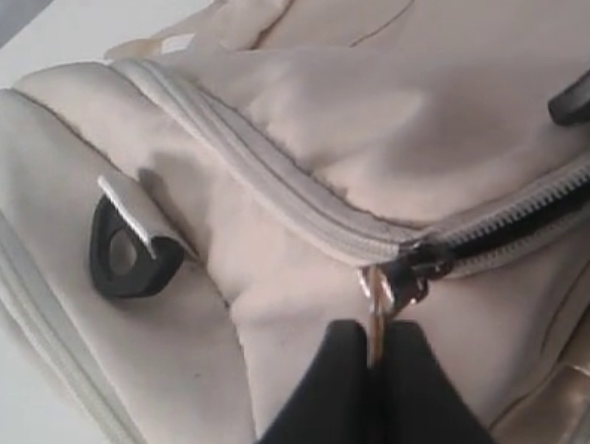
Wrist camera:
- How far does the camera sit from pixel (331, 395)? In cm, please. Digits only.
= 9
- Let me know how far beyond pixel (201, 428) pixel (131, 96) sits along the viewing direction. In cm, please. Digits only.
= 7
- Between pixel (59, 207) and pixel (144, 425), which is at greater depth?
= pixel (59, 207)
- How far would I have to move to get from the black clip at (122, 254) to pixel (538, 368) in a straight line? In cm, please. Digits only.
= 12
- Need depth of the black clip at (122, 254) from the camera. In cm, please. Digits only.
= 23
- please estimate depth for pixel (131, 372)
In cm, please. Digits only.
= 19
- Less than 8 centimeters between the lens and pixel (538, 368)? Return a boolean.
= false
